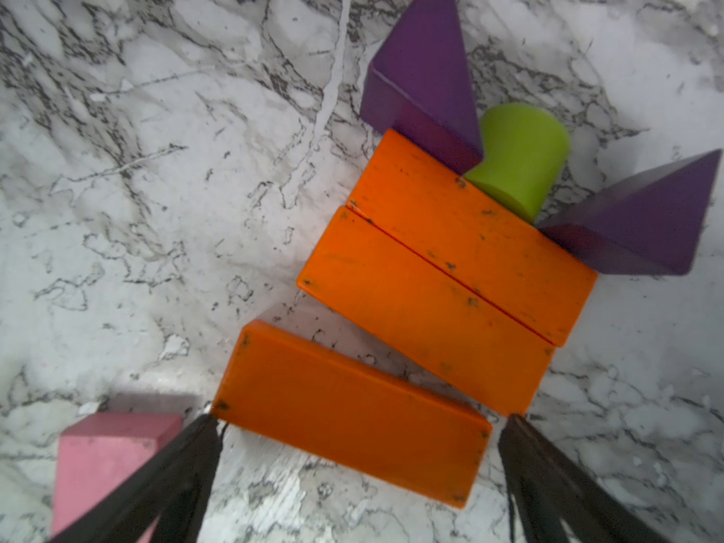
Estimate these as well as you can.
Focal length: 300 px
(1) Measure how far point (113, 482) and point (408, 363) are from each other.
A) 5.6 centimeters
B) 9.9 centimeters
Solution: B
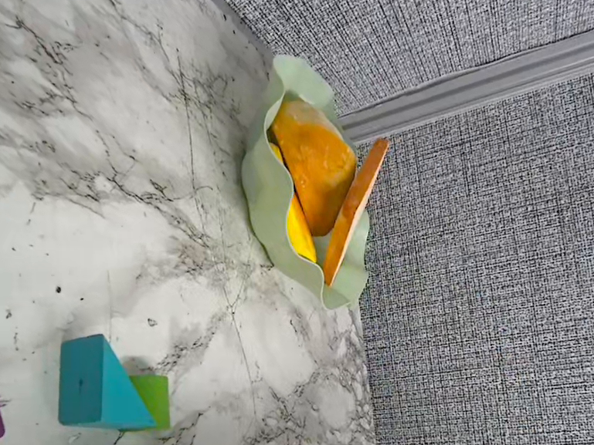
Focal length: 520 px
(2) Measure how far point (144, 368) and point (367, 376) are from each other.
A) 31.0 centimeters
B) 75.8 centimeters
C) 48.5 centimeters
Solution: C
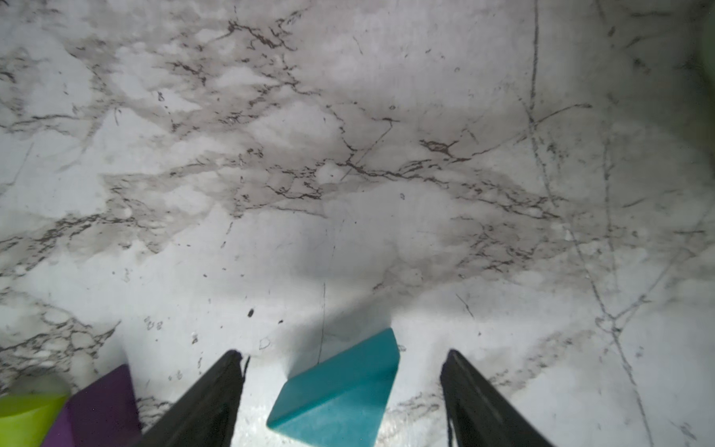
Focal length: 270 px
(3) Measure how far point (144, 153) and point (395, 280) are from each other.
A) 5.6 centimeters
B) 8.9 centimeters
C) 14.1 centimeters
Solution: C
